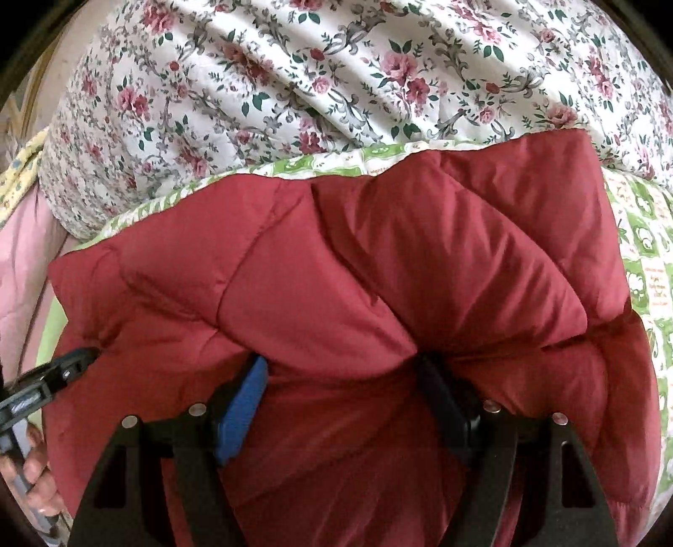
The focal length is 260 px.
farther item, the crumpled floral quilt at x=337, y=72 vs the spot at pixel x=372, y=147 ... The spot at pixel x=372, y=147.
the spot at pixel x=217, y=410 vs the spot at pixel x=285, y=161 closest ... The spot at pixel x=217, y=410.
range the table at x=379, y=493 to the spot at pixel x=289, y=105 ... Not found.
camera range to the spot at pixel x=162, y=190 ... 10 in.
